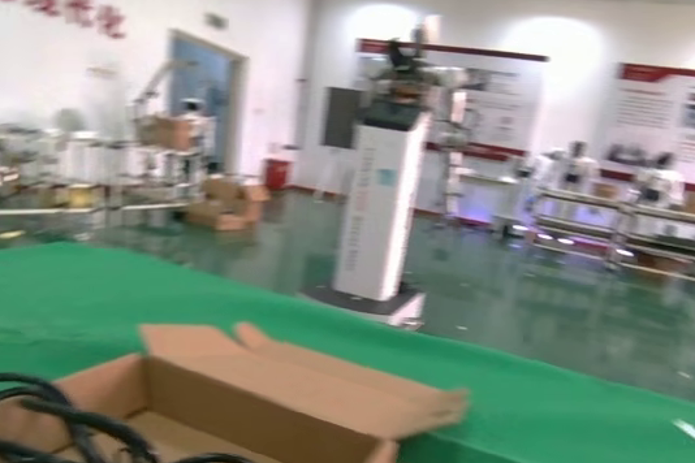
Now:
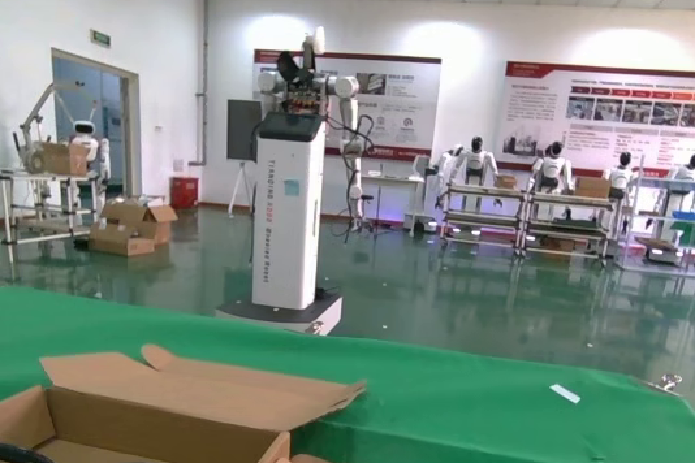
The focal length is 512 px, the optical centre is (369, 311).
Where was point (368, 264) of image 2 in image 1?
[448, 263]
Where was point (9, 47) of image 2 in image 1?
[137, 26]
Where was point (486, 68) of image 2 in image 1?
[596, 69]
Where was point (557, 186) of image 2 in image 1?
[662, 200]
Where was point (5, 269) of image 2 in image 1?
[109, 232]
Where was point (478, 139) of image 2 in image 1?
[579, 144]
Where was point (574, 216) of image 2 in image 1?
[679, 234]
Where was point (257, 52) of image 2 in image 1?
[360, 41]
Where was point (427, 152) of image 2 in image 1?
[523, 153]
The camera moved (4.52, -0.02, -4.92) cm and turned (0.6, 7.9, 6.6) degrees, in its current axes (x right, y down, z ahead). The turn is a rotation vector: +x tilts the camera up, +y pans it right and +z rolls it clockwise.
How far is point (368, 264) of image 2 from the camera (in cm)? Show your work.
In image 1: (448, 263)
Lens distortion: small
Corrected for the turn = (448, 263) rotated by (-0.6, -7.9, -6.6) degrees = (371, 264)
Shift in x = 371 - 368 = 3 px, too small to triangulate
Estimated depth: about 480.4 cm
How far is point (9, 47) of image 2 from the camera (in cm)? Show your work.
In image 1: (137, 26)
Lens distortion: small
Corrected for the turn = (137, 26) rotated by (-0.6, -7.9, -6.6) degrees = (13, 45)
Shift in x = 13 - 9 = 4 px, too small to triangulate
Estimated depth: about 470.7 cm
